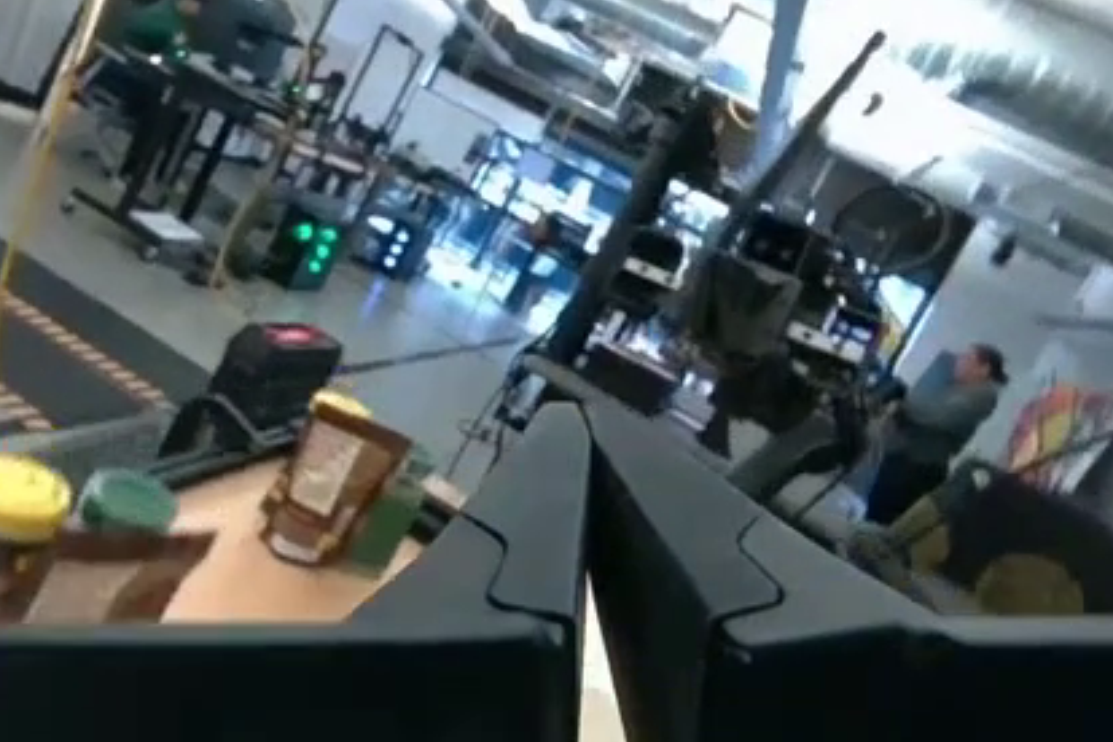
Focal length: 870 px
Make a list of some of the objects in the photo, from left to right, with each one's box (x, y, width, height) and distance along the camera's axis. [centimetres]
1. brown pouch: [24, 530, 191, 94], 36.0 cm
2. black desk: [62, 51, 228, 210], 397.5 cm
3. green lidded container: [75, 470, 102, 62], 41.9 cm
4. black computer tower: [258, 204, 86, 86], 458.2 cm
5. brown jar with yellow lid: [263, 390, 148, 175], 65.5 cm
6. green lidded container: [344, 446, 89, 129], 67.5 cm
7. black office chair: [683, 253, 137, 207], 54.3 cm

